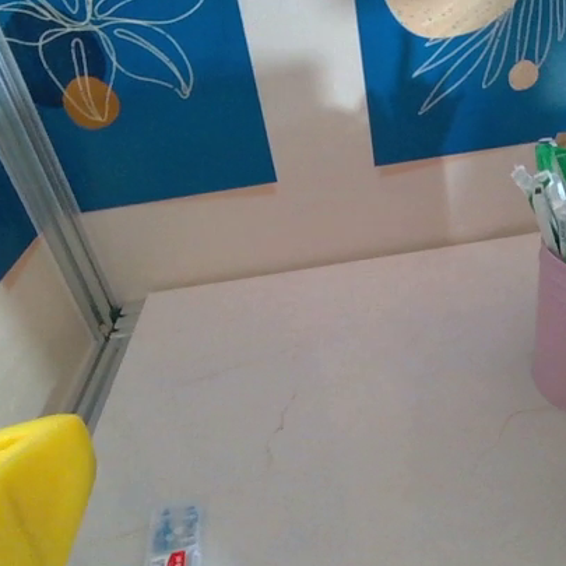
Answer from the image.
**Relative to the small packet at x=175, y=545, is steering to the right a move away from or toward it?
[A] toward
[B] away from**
B

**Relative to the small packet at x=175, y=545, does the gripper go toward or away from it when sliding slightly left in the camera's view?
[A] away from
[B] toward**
B

